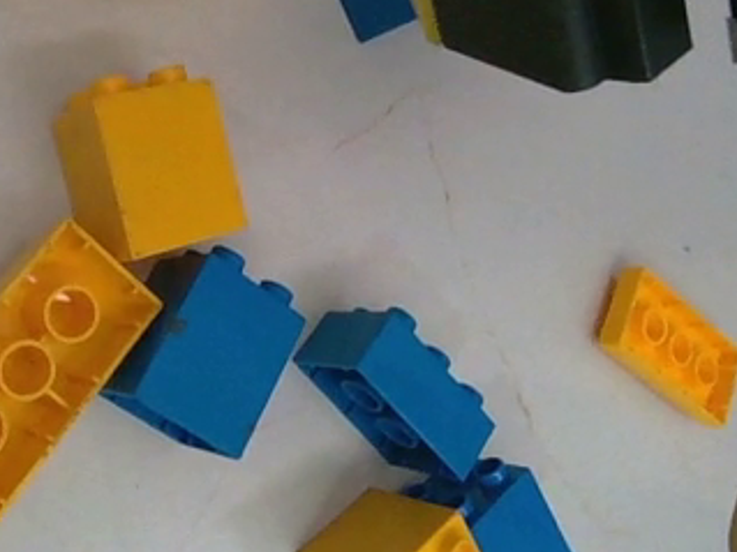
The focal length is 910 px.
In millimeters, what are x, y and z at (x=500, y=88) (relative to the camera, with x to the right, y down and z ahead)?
(45, -65, 318)

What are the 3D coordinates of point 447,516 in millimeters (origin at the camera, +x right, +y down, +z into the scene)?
(19, 61, 247)

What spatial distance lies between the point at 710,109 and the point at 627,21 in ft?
0.770

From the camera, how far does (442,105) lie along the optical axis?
0.302m

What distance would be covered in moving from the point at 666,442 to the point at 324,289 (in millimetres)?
161

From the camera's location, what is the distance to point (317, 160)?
0.271 metres

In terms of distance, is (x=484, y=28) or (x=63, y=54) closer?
(x=484, y=28)

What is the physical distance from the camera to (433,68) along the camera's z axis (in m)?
0.300

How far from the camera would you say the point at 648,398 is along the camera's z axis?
0.355 metres

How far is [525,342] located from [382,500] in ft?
0.268

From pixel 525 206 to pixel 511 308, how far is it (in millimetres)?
36

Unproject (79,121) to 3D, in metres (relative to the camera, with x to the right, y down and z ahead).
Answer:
(-0.068, -0.037, 0.207)

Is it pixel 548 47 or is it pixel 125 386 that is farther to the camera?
pixel 125 386

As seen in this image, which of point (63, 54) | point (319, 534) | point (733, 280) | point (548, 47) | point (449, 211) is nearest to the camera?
point (548, 47)

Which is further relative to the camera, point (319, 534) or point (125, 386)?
point (319, 534)

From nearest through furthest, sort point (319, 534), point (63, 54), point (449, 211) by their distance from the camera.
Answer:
1. point (63, 54)
2. point (319, 534)
3. point (449, 211)

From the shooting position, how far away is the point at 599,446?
1.106ft

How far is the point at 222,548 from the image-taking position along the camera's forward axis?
24.9cm

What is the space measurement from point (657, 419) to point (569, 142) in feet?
0.353

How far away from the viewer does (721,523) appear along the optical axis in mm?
376

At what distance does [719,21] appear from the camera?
39.8 cm

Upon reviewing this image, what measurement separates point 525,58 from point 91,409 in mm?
135

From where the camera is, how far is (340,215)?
276 millimetres
